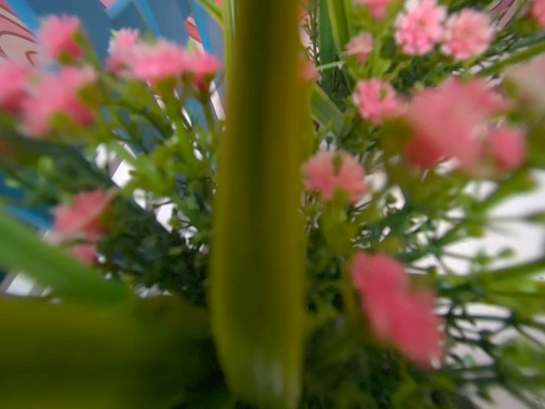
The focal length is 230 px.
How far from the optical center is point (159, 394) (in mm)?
61

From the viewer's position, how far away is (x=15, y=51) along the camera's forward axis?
36.7 cm

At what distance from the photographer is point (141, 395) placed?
0.06 meters

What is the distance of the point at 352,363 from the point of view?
6.4cm

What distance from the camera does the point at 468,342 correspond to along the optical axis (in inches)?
2.90

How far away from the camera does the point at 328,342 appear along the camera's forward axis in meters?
0.07

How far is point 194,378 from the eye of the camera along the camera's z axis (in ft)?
0.23

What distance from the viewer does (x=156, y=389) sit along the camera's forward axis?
2.39 inches

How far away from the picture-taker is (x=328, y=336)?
6.6cm
